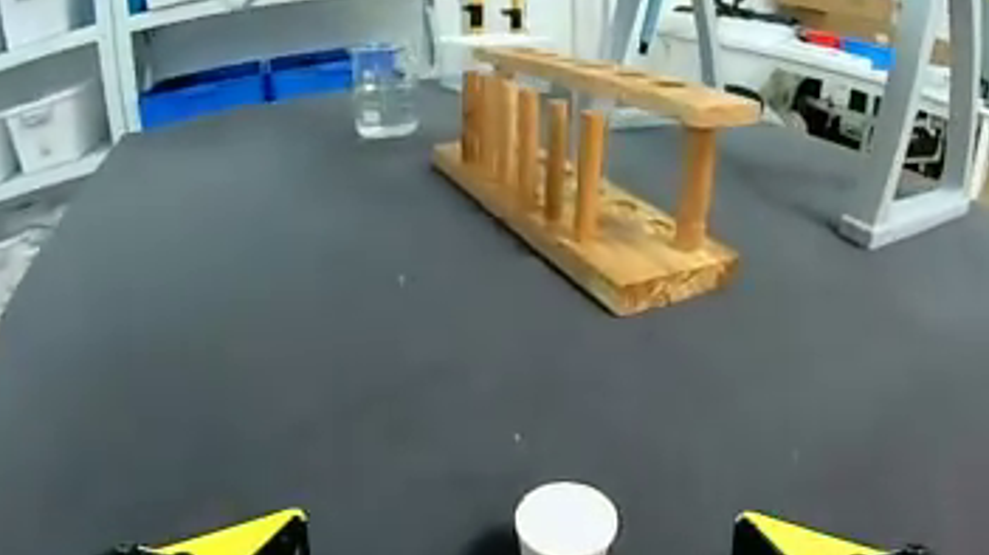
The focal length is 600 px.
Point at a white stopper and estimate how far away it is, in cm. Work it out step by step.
Position in the image: (564, 545)
Endpoints: (519, 547), (610, 547)
Apparent span = 610 - 519 = 91 px
Real span ≈ 1.8 cm
Distance from the camera = focal length · real span / apparent span = 600 · 1.8 / 91 = 11.9 cm
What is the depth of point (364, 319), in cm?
23.8
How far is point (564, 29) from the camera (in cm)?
255.2
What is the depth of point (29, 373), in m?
0.20
